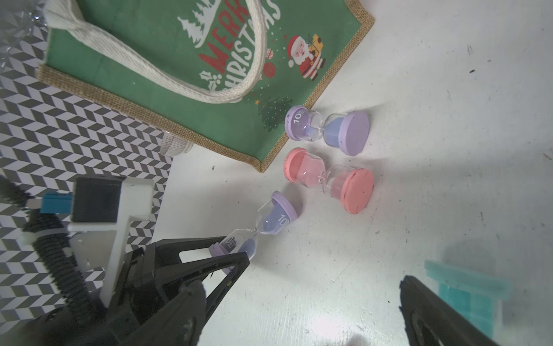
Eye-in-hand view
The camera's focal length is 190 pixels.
Input: distance from camera to the surface at (401, 216) (centimetres)? Round it. Leave out the unit.
Output: 18
Input: Please report the distance between the lens and the surface at (75, 261). (in centimetres) Round it. Leave out the unit.
Output: 14
Input: Which of these is closer to the viewer: the surface at (264, 235) or the surface at (274, 34)?
Output: surface at (274, 34)
